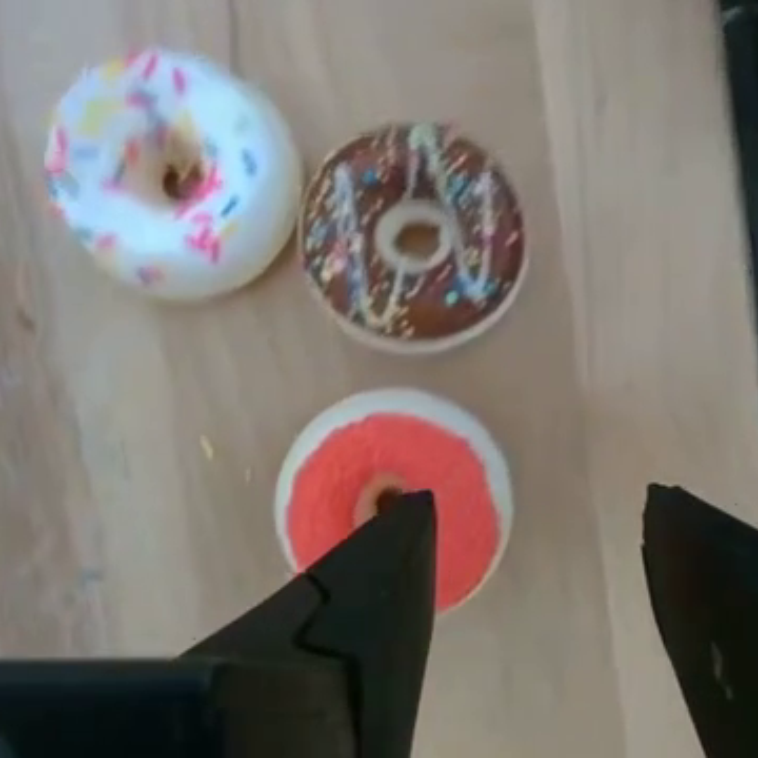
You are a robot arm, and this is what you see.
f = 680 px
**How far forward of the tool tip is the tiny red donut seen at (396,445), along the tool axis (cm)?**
approx. 3.0 cm

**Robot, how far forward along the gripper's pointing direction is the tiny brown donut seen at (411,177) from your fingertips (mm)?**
approx. 51 mm

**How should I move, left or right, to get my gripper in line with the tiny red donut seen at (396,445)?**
left

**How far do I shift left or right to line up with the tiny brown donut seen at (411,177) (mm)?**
23 mm to the left

